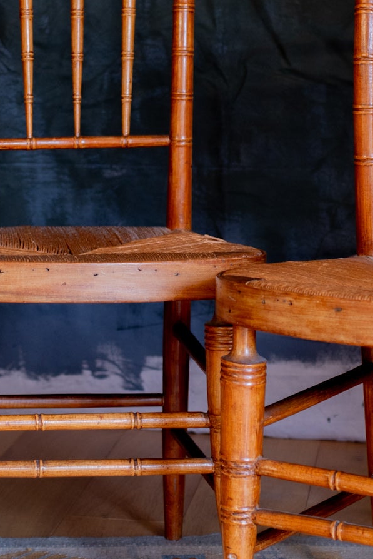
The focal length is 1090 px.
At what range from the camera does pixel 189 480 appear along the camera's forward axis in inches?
85.4

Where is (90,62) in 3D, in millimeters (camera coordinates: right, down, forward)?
(-208, -467, 2350)

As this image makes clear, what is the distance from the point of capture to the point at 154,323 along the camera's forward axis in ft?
7.99

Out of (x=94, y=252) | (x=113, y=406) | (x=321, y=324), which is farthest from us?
(x=113, y=406)

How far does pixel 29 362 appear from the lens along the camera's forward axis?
8.21 ft

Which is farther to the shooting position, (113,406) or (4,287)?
(113,406)

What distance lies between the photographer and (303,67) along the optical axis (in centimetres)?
230

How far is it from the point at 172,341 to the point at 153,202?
2.12ft

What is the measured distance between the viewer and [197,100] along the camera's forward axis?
2.36 meters

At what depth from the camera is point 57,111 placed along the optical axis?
240cm

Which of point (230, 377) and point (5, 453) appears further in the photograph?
point (5, 453)

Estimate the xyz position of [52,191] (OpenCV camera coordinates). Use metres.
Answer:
(-0.29, -0.20, 2.43)

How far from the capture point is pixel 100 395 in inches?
73.8

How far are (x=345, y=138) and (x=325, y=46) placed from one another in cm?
20

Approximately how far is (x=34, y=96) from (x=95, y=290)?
112 cm

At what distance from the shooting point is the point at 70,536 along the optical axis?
6.18 ft

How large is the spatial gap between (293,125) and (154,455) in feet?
2.45

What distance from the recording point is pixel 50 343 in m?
2.49

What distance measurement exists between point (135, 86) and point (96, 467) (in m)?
1.12

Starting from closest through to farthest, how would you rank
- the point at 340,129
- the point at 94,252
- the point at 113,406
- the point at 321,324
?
the point at 321,324 < the point at 94,252 < the point at 113,406 < the point at 340,129

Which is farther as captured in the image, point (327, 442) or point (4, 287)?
point (327, 442)

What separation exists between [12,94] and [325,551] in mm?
1208

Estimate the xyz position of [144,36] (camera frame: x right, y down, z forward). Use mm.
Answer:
(-91, -522, 2329)
